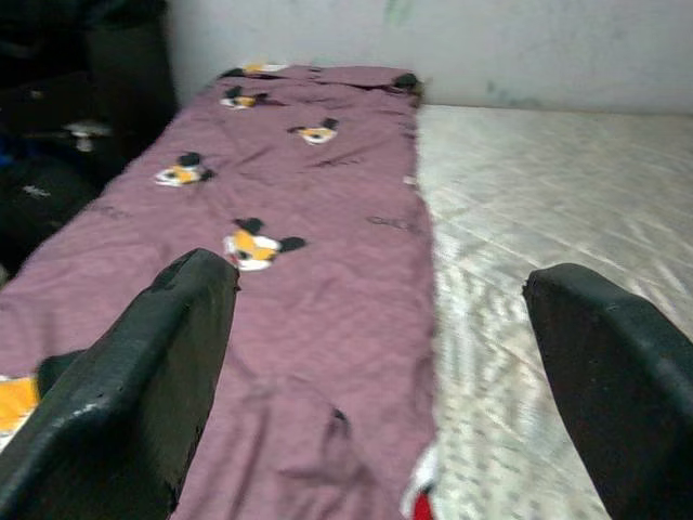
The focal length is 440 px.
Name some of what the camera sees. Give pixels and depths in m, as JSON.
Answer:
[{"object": "small red scrap", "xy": [420, 505], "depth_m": 0.407}, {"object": "blanket", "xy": [314, 270], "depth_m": 0.667}]

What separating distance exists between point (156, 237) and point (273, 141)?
402 mm

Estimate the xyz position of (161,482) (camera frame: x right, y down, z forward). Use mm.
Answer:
(-27, 34, 66)

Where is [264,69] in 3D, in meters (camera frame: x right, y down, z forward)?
(-0.237, -0.543, 1.297)

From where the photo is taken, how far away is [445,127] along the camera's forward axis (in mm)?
1198

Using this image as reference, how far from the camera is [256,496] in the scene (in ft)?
1.181

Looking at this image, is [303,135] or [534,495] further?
[303,135]

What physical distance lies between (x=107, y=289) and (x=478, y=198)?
0.675 m

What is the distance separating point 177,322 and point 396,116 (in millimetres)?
1140

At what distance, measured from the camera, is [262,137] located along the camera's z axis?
104.3cm

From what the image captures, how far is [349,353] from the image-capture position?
21.04 inches

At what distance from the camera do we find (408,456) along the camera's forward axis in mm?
435

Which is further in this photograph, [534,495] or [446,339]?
[446,339]

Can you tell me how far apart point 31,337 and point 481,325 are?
58.4 cm

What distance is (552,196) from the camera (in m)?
0.901

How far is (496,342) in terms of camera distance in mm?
583

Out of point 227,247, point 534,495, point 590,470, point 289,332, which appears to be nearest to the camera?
point 590,470

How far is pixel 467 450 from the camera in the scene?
0.465 m
